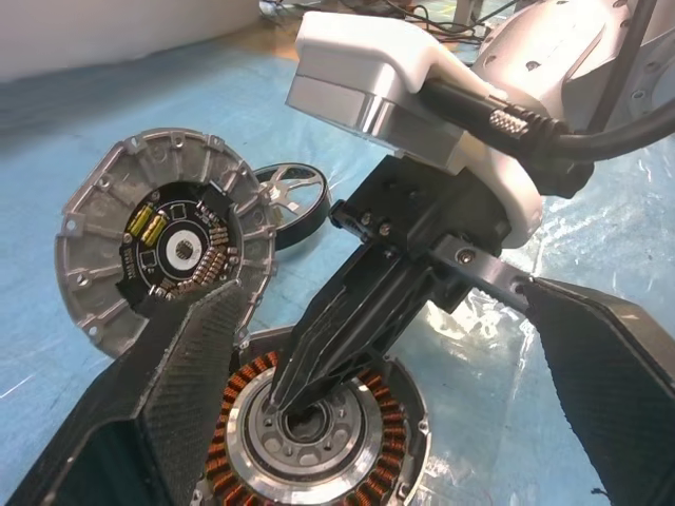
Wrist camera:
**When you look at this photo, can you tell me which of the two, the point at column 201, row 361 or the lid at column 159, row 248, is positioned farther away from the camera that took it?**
The lid at column 159, row 248.

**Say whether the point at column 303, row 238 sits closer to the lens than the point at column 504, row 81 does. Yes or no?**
No.

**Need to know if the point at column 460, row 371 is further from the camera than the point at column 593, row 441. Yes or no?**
Yes.

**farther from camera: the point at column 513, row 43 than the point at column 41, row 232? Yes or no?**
No.

